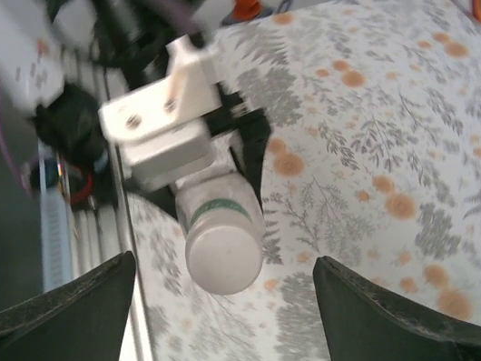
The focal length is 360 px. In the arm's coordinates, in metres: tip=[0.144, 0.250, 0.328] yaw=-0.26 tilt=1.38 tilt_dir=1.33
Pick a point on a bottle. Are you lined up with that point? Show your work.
Bottle: pixel (220, 218)
Going straight down, the gripper lands at: (231, 292)
Offset right in the image: about -0.004 m
Offset up in the image: about 0.035 m
Image right, in the arm's axes = (cos(yaw), sin(yaw)) = (cos(-0.26), sin(-0.26)) = (0.966, -0.257)
Image up, in the arm's axes = (-sin(yaw), cos(yaw)) = (0.257, 0.966)
Move = offset right * image right + offset up * image up = -0.004 * (0.966, -0.257) + 0.035 * (0.257, 0.966) = (0.005, 0.035) m
Goal = tip + move = (0.144, 0.250) + (0.005, 0.035) = (0.149, 0.285) m
Length of the move = sqrt(0.005^2 + 0.035^2) = 0.035 m
Lined up (within 0.02 m)? 0.035 >= 0.02, so no
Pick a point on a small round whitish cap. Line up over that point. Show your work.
Small round whitish cap: pixel (222, 243)
Going straight down, the gripper lands at: (231, 292)
Offset right in the image: about -0.003 m
Offset up in the image: about 0.020 m
Image right, in the arm's axes = (cos(yaw), sin(yaw)) = (cos(-0.26), sin(-0.26)) = (0.966, -0.257)
Image up, in the arm's axes = (-sin(yaw), cos(yaw)) = (0.257, 0.966)
Move = offset right * image right + offset up * image up = -0.003 * (0.966, -0.257) + 0.020 * (0.257, 0.966) = (0.002, 0.020) m
Goal = tip + move = (0.144, 0.250) + (0.002, 0.020) = (0.146, 0.270) m
Length of the move = sqrt(0.002^2 + 0.020^2) = 0.02010 m
Already lined up (within 0.02 m)? 0.02010 >= 0.02, so no
